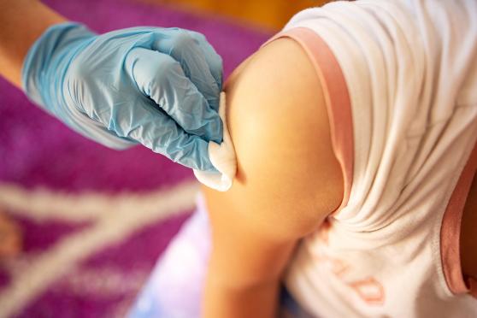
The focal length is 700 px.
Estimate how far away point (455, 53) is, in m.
0.453
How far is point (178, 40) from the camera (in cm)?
50.6
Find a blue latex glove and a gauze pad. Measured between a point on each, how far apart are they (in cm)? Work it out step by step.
Blue latex glove: at (130, 88), depth ≈ 49.4 cm
Gauze pad: at (220, 158), depth ≈ 48.8 cm
Difference across the image ≈ 8.1 cm
Depth difference = 49.4 - 48.8 = 0.6 cm
Total distance = √(difference across the image² + depth difference²) = √(8.1² + 0.6²) = 8.1 cm
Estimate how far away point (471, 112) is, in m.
0.456
